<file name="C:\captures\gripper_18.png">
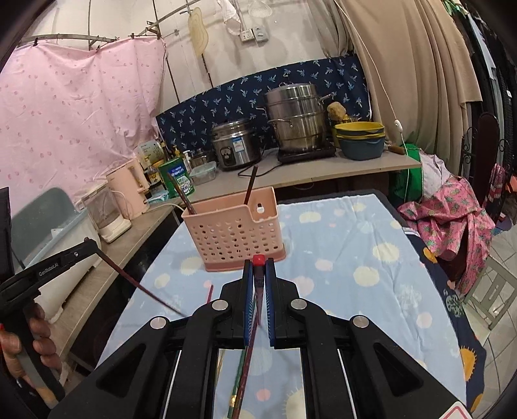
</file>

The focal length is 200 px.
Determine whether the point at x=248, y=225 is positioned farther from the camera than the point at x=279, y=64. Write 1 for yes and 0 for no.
0
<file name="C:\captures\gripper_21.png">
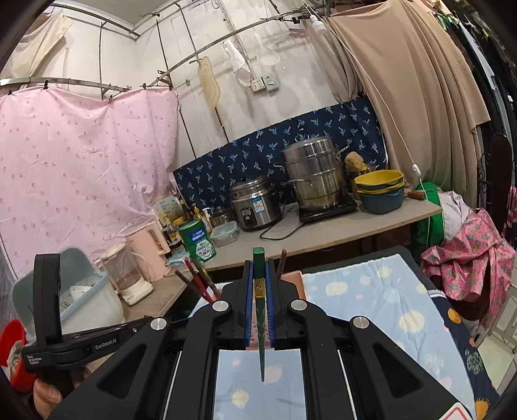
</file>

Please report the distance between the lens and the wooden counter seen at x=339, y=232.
~28.9 in
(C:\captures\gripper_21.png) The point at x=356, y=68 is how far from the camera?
~32.3 in
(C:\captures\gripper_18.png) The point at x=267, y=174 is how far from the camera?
~33.9 in
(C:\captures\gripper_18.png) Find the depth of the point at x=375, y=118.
~36.3 in
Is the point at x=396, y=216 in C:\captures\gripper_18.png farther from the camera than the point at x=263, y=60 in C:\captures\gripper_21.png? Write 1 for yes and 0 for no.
0
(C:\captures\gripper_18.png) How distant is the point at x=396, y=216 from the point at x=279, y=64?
~47.2 in
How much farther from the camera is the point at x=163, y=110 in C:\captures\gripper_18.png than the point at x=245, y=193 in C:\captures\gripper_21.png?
8.7 in
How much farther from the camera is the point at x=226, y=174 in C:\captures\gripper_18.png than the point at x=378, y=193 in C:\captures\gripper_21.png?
14.5 in
